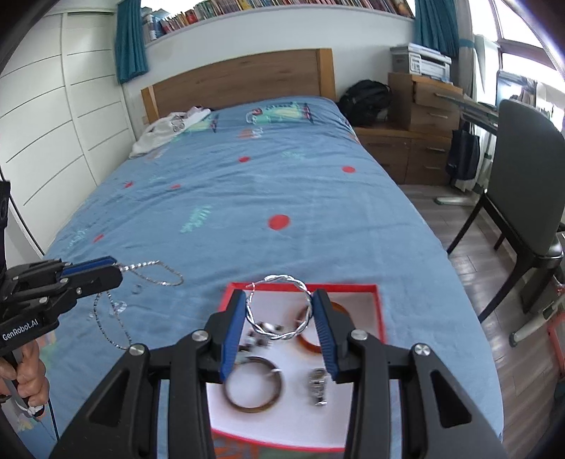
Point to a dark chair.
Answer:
(522, 177)

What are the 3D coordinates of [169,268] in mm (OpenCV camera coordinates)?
(-206, 58, 367)

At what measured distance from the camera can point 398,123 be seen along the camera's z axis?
1252 millimetres

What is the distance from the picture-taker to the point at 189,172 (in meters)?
0.703

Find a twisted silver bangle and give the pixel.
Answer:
(278, 333)

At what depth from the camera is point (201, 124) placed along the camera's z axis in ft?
3.793

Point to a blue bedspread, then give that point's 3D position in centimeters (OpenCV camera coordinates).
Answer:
(247, 197), at (-7.8, -9.7, 52.1)

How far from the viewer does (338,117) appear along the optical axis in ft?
3.536

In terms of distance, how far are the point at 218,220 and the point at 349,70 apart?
5.084 feet

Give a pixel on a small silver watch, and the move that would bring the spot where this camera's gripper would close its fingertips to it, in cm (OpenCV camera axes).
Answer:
[317, 386], offset (4.1, 12.9, 6.8)

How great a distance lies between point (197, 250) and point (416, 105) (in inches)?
59.11

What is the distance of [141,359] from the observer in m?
0.058

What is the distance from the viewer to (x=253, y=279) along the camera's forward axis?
33.4 cm

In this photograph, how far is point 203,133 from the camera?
1.100m

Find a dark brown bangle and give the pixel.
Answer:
(253, 385)

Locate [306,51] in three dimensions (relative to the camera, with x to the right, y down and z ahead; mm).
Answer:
(192, -1310, 1100)

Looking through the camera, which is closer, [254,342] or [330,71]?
[254,342]

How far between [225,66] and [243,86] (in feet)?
0.730

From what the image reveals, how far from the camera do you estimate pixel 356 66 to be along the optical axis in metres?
1.164

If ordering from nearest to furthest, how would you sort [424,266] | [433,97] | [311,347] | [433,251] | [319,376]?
[319,376], [311,347], [424,266], [433,251], [433,97]

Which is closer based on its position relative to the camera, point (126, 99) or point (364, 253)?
point (364, 253)

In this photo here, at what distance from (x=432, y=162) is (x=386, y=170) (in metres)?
0.393
